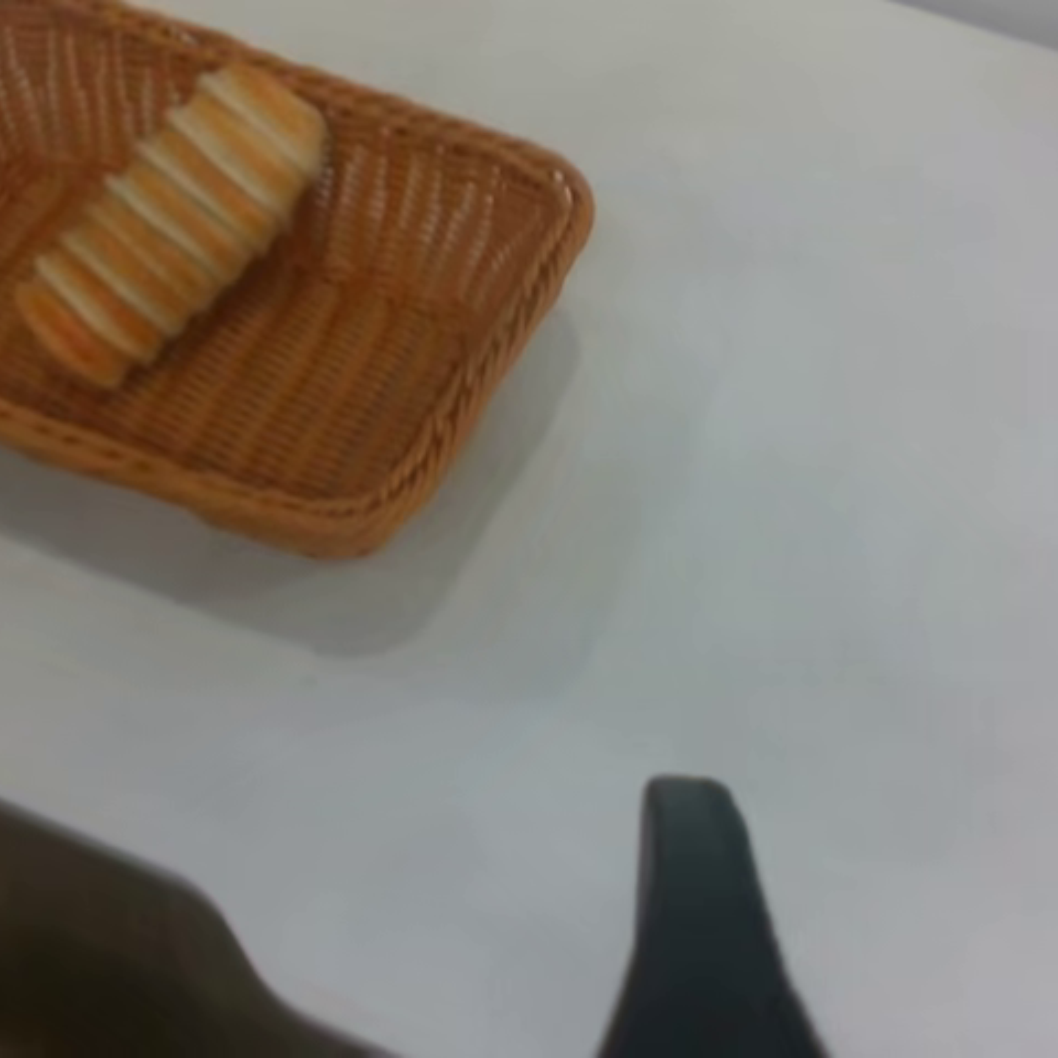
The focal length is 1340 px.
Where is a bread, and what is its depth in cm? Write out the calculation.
Position in the image: (170, 223)
Endpoints: (57, 359), (295, 93)
Size in the image = √((295 − 57)² + (359 − 93)²) = 357 px
Physical size ≈ 14.1 cm
Distance from the camera = focal length × physical size ÷ size in the image = 1340 × 14.1 ÷ 357 = 52.9 cm
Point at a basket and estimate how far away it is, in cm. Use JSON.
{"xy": [415, 444], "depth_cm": 44.4}
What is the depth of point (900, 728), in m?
0.501
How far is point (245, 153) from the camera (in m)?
0.523
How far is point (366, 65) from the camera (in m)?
0.669
